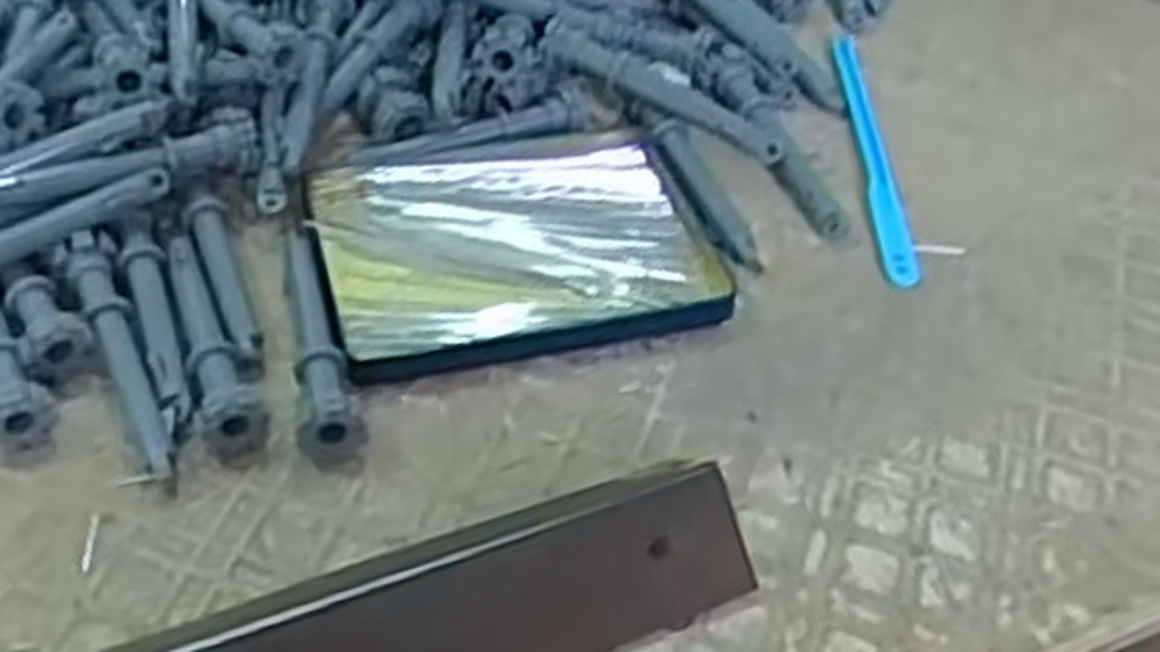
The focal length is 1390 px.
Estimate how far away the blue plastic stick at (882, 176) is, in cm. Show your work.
Opposite edges: (835, 35), (907, 288)
Physical size ≈ 9.9 cm
Size in pixels = √((907 - 835)² + (288 - 35)²) = 263 px
Depth = focal length · physical size / size in pixels = 1390 · 9.9 / 263 = 52.3 cm
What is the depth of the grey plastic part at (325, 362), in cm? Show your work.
Opposite edges: (305, 230), (323, 468)
Physical size ≈ 7.4 cm
Size in pixels = √((323 - 305)² + (468 - 230)²) = 239 px
Depth = focal length · physical size / size in pixels = 1390 · 7.4 / 239 = 43.0 cm
